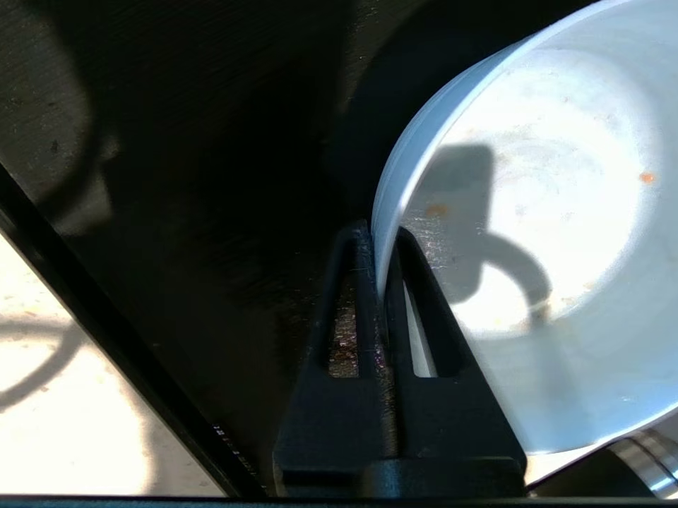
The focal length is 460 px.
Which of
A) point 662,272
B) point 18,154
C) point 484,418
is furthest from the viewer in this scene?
point 662,272

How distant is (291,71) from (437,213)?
65mm

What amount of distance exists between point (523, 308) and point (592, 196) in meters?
0.05

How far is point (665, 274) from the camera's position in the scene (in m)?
0.17

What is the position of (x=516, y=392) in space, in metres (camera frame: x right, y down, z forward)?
(0.064, 0.051, 0.166)

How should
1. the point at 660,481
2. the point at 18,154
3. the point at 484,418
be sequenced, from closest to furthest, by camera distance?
1. the point at 484,418
2. the point at 18,154
3. the point at 660,481

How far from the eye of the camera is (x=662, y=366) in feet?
0.53

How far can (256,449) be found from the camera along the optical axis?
182 millimetres

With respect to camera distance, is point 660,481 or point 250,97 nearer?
point 250,97

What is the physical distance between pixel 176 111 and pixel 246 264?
0.05 meters

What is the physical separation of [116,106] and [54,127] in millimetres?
18

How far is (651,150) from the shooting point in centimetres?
15.4

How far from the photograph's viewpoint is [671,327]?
0.16 meters

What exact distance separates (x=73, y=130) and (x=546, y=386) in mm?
176

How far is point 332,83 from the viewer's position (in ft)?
0.45

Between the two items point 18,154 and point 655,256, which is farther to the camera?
point 655,256

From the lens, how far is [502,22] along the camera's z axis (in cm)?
14.0

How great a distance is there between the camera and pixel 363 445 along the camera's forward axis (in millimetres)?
72

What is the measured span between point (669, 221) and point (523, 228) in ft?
0.17

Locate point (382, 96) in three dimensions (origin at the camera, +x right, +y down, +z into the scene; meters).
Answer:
(0.013, -0.048, 0.142)

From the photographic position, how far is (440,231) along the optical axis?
0.524 ft

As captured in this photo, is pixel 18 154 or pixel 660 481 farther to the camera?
pixel 660 481

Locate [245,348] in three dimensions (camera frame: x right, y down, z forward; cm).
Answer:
(-3.4, 3.4, 16.4)
